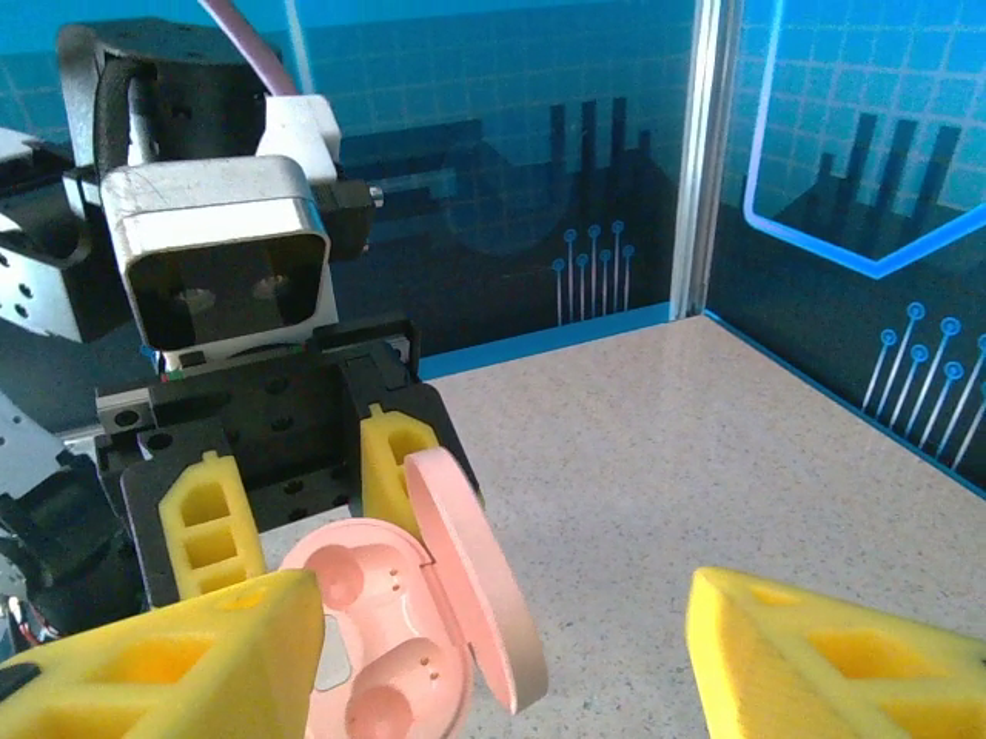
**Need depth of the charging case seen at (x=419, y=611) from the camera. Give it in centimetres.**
About 14.1 cm

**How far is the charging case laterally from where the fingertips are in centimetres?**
1.9 cm left

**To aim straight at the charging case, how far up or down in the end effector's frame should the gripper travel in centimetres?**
4.0 cm down

